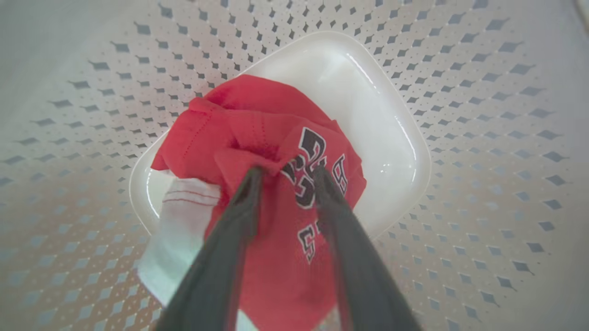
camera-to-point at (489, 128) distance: 6.1 inches
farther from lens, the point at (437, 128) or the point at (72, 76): the point at (437, 128)
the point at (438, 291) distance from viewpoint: 5.8 inches
